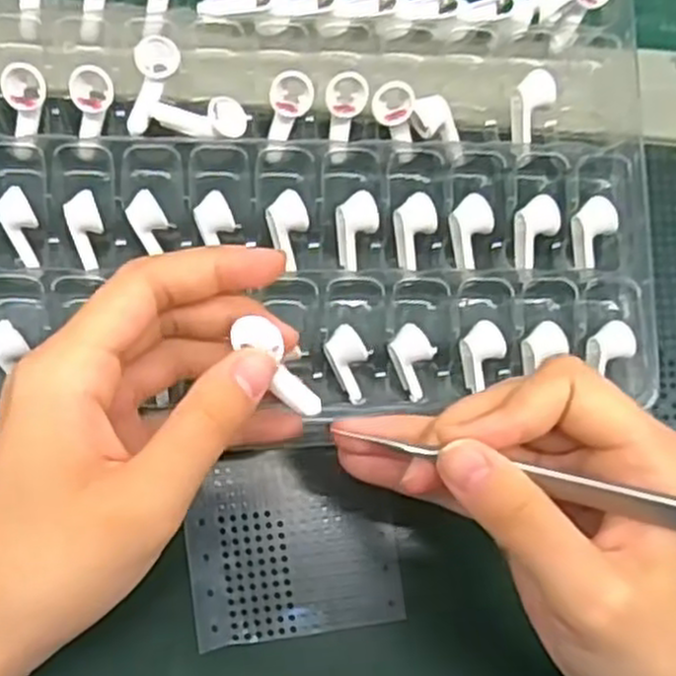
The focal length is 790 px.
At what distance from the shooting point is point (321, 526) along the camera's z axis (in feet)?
0.975

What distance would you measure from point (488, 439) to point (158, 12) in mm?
213

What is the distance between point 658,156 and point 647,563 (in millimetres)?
196

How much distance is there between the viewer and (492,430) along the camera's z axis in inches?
8.84

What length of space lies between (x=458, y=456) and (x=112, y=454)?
0.309 feet

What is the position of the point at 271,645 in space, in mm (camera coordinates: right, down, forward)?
(-25, 117, 284)

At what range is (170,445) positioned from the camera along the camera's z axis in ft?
0.654

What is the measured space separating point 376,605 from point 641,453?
0.121m

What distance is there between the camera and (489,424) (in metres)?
0.225

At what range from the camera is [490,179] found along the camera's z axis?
0.326 m

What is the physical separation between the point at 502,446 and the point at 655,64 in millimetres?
228

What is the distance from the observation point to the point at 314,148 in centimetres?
32.3

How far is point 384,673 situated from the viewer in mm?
290

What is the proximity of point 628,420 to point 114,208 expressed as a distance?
0.186 metres

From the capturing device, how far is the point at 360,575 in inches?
11.65

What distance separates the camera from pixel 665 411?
338mm

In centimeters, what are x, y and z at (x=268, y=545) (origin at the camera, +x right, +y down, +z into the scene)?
(-2.7, 8.0, 29.2)

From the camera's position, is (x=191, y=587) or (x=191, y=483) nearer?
(x=191, y=483)

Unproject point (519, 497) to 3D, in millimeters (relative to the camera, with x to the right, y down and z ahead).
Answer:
(48, 44, 217)
